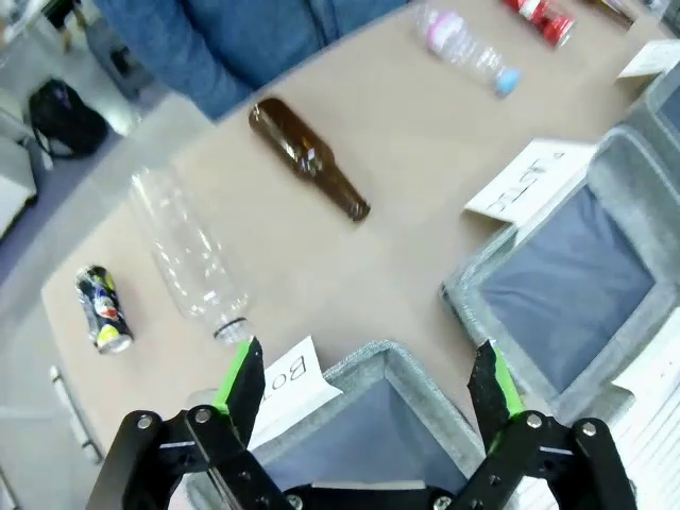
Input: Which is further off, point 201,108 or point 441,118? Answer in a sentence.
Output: Point 201,108 is further.
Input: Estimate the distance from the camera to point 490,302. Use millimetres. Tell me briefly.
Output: 408 millimeters, roughly.
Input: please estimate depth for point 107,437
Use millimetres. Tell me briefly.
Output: Estimated at 439 millimeters.
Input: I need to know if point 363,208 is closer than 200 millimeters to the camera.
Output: no
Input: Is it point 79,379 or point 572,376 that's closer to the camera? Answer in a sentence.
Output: Point 572,376 is nearer.
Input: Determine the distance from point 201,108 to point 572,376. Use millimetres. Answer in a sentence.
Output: It's about 627 millimeters.
